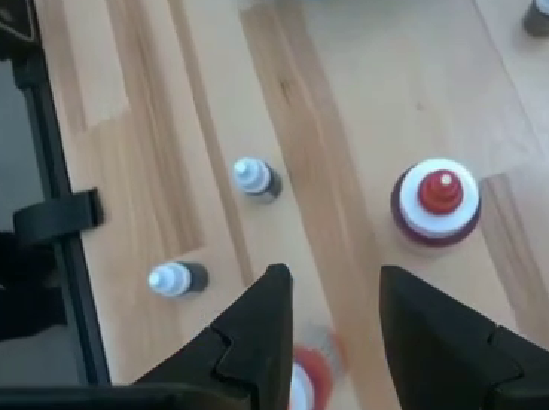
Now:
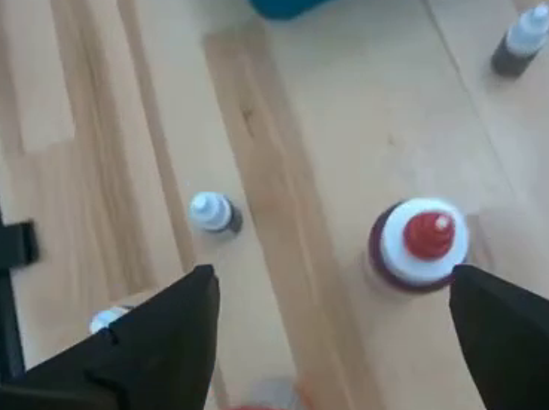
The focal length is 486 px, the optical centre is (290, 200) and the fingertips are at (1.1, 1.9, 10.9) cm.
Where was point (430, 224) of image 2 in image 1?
[438, 184]
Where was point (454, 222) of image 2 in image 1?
[461, 181]
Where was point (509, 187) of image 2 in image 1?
[537, 146]
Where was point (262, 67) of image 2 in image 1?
[297, 39]
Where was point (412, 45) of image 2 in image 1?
[442, 9]
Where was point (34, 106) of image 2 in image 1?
[93, 84]
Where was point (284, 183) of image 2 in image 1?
[319, 148]
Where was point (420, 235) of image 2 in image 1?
[430, 194]
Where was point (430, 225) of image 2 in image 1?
[438, 185]
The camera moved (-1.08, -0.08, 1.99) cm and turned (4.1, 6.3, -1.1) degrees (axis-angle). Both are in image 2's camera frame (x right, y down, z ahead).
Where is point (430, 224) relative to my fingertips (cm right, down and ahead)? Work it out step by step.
Match in image 1: (438, 184)
Lens distortion: small
Corrected for the turn = (438, 184) rotated by (-4.1, -6.3, 1.1) degrees = (381, 221)
Disparity in x = 381 - 430 = -49 px
Pixels from centre = 381 - 290 = 91 px
Depth = (focal length * move right - pixels from centre * move ahead) / disparity = (486 * (-1.08) - 91 * 1.99) / (-49) = (-524.88 - 181.09) / (-49) = -705.97 / (-49) = 14.4 cm
Right of the camera = (x - centre x) * depth / focal length = (430 - 290) * 14.4 / 486 = 4.1 cm
Down from the camera = (y - centre y) * depth / focal length = (224 - 200) * 14.4 / 486 = 0.7 cm
From the fingertips = (right, down, depth) - fingertips = (4.1, 0.7, 14.4) - (1.1, 1.9, 10.9) = (3.0, -1.2, 3.5) cm
Between the fingers? no
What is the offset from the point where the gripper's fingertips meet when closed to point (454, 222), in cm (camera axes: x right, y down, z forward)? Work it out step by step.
Match in image 1: (461, 181)
Lens distortion: small
Corrected for the turn = (461, 181) rotated by (-4.1, -6.3, 1.1) degrees = (403, 219)
Disparity in x = 403 - 454 = -51 px
Pixels from centre = 403 - 290 = 113 px
Depth = (focal length * move right - pixels from centre * move ahead) / disparity = (486 * (-1.08) - 113 * 1.99) / (-51) = (-524.88 - 224.87) / (-51) = -749.75 / (-51) = 14.7 cm
Right of the camera = (x - centre x) * depth / focal length = (454 - 290) * 14.7 / 486 = 5.0 cm
Down from the camera = (y - centre y) * depth / focal length = (222 - 200) * 14.7 / 486 = 0.7 cm
From the fingertips = (right, down, depth) - fingertips = (5.0, 0.7, 14.7) - (1.1, 1.9, 10.9) = (3.9, -1.2, 3.8) cm
Between the fingers? no
